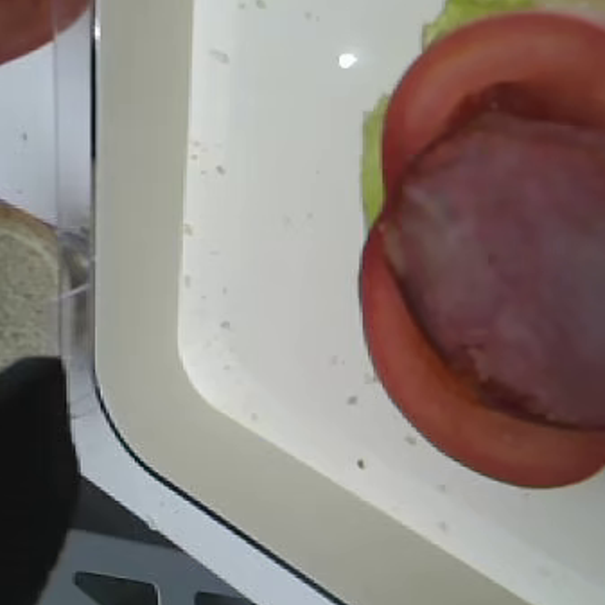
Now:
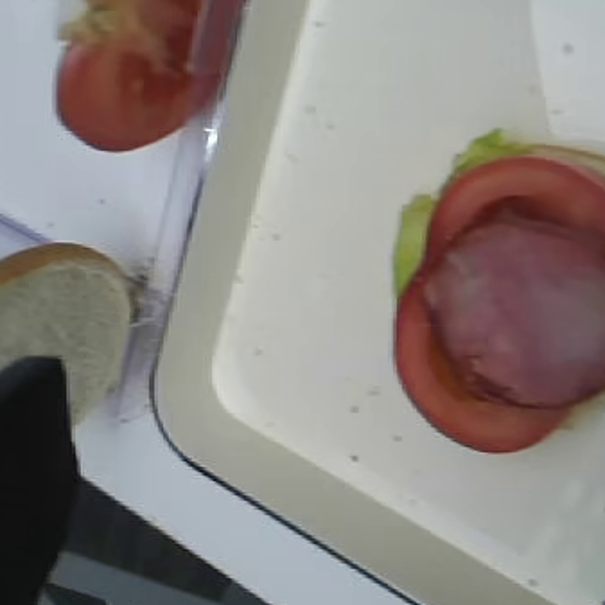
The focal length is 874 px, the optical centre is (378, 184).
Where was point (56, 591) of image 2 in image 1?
[86, 578]
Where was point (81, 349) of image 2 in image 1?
[9, 330]
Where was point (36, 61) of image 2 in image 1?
out of view
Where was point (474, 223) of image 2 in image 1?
[447, 134]
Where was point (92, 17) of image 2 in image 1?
out of view
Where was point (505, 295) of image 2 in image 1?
[500, 252]
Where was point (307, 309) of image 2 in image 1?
[272, 265]
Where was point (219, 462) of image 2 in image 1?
[185, 469]
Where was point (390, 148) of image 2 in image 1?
[344, 25]
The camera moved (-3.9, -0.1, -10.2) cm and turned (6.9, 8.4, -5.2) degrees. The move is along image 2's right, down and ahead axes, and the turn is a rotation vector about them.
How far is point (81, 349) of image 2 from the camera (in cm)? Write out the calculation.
Same point in image 1: (9, 330)
Lens distortion: small
Corrected for the turn = (9, 330) rotated by (-6.9, -8.4, 5.2) degrees = (-185, 413)
Shift in x = -185 - 81 = -266 px
Pixels from centre = -185 - 378 = -563 px
Depth = (focal length × move right - pixels from centre × move ahead) / shift = (874 × (-3.9) - (-563) × (-10.2)) / (-266) = (-3408.6 - 5742.6) / (-266) = -9151.2 / (-266) = 34.4 cm
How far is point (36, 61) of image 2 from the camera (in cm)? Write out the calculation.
Same point in image 1: out of view, so can't triangulate
Depth ≈ 37.6 cm
